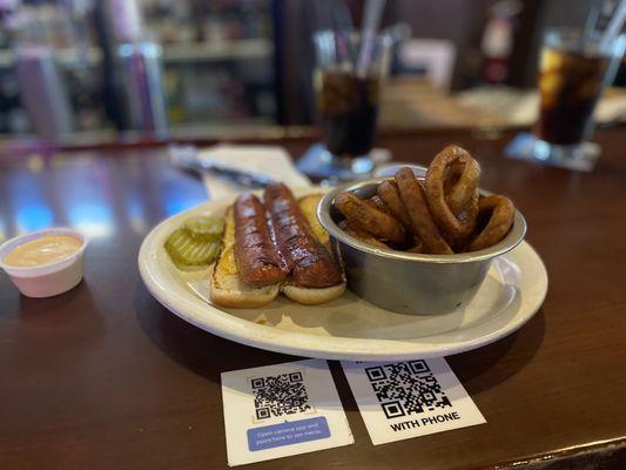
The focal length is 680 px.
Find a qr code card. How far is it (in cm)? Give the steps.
Location: (409, 398)
Endpoints: (350, 388), (479, 411)
Size in the image = sqrt((479 - 350)^2 + (411 - 388)^2) = 131 px
Actual size ≈ 8.1 cm
Depth = focal length * actual size / size in the image = 680 * 8.1 / 131 = 42.0 cm
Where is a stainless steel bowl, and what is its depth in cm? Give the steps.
Location: (409, 269)
Endpoints: (334, 246), (482, 281)
Size in the image = sqrt((482 - 334)^2 + (281 - 246)^2) = 152 px
Actual size ≈ 10.2 cm
Depth = focal length * actual size / size in the image = 680 * 10.2 / 152 = 45.6 cm
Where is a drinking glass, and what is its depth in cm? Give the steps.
Location: (348, 100)
Endpoints: (341, 179), (352, 31)
Size in the image = sqrt((352 - 341)^2 + (179 - 31)^2) = 148 px
Actual size ≈ 16.3 cm
Depth = focal length * actual size / size in the image = 680 * 16.3 / 148 = 74.9 cm
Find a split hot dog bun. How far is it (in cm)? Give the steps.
Location: (266, 294)
Endpoints: (210, 289), (329, 243)
Size in the image = sqrt((329 - 210)^2 + (289 - 243)^2) = 128 px
Actual size ≈ 8.9 cm
Depth = focal length * actual size / size in the image = 680 * 8.9 / 128 = 47.3 cm
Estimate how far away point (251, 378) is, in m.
0.434
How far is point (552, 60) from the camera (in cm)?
75.3
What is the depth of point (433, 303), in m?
0.463
